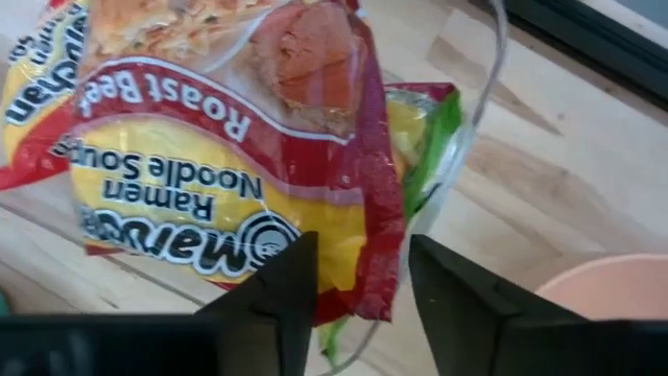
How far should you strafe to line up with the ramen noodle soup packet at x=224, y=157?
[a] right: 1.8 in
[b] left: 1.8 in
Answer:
b
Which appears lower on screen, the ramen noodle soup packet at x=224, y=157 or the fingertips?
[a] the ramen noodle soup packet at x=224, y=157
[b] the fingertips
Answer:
b
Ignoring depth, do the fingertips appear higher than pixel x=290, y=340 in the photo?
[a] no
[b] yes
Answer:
b
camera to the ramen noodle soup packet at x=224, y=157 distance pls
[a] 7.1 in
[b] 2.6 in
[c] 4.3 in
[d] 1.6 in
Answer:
c
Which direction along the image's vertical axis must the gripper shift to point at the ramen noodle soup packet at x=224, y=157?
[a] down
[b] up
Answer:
b
